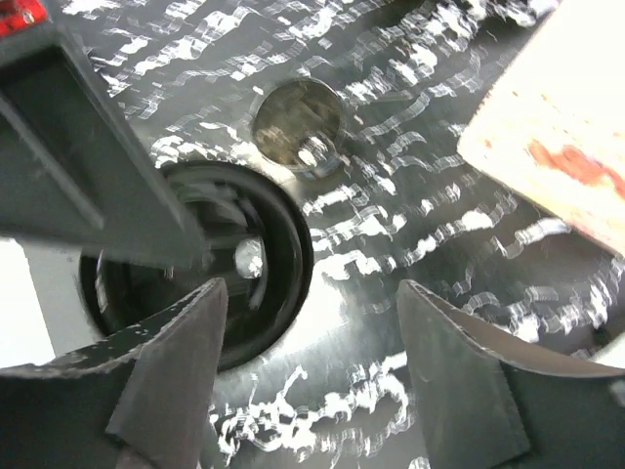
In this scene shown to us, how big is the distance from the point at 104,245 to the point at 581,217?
15.20 inches

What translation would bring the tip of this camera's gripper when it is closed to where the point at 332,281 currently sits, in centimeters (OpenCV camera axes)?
(2.0, 2.8, 27.5)

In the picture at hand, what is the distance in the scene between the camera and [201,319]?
119mm

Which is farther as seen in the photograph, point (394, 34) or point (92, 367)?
point (394, 34)

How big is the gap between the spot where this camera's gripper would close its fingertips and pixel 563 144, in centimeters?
22.6

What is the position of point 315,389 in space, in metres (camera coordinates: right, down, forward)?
(0.000, 0.165, 0.417)

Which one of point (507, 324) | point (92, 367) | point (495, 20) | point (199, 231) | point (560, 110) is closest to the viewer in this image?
point (92, 367)

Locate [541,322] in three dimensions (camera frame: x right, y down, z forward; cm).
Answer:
(23.0, 8.6, 38.7)

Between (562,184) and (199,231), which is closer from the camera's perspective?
(199,231)

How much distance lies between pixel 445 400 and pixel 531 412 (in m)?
0.04

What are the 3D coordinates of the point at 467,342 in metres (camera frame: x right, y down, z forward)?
(0.034, 0.023, 0.086)

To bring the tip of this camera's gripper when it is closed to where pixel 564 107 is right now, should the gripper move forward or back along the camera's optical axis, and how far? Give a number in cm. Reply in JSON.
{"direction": "forward", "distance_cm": 8.0}

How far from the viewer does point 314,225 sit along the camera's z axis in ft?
1.42

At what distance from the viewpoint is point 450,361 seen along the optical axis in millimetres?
96

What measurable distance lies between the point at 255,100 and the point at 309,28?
106mm

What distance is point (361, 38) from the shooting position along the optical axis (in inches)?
17.41

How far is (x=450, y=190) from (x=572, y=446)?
15.04 inches

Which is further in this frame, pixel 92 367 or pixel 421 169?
pixel 421 169

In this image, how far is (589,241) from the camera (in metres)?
0.39

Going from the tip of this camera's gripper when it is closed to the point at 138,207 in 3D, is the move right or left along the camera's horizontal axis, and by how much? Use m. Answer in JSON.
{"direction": "left", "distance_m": 0.058}

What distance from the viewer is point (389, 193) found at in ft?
1.39

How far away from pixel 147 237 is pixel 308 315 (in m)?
0.31

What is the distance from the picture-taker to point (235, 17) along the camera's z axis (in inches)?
18.51

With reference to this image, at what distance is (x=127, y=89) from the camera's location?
0.48 m

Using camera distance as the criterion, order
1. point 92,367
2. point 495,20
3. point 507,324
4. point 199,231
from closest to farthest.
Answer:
point 92,367 < point 199,231 < point 507,324 < point 495,20

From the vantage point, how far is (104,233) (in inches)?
4.86

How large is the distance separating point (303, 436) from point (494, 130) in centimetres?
35.9
